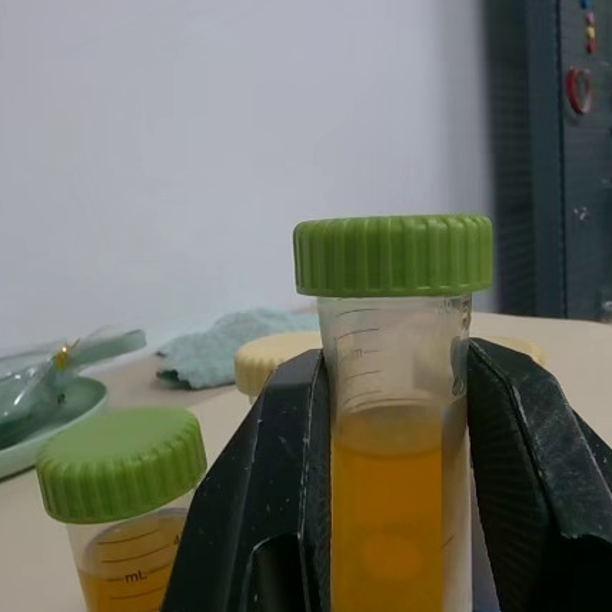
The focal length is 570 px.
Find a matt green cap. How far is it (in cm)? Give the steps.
Location: (119, 464)
Edges: (41, 485), (202, 444)
Span in pixels = √((202 - 41)² + (485 - 444)²) = 166 px
Actual span ≈ 3.2 cm
Depth = focal length × actual span / span in pixels = 570 × 3.2 / 166 = 11.0 cm
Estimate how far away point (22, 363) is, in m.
0.420
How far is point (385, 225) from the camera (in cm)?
7.8
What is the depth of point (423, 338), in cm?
8.7
